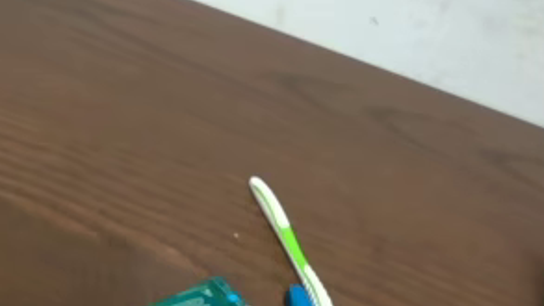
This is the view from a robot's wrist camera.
How far back from the lens is pixel (201, 114)?
Answer: 447mm
What is the depth separation between pixel (188, 208) and pixel (60, 51), the farther of the two?
Answer: 100mm
Quick one: depth of pixel (433, 190)?
Answer: 458mm
At what distance from the camera does pixel (210, 277) appear?
Answer: 321mm
When you look at this picture and think about how far things are from the camera, which would you say is nearer, pixel (511, 201) or pixel (229, 193)?
Answer: pixel (229, 193)
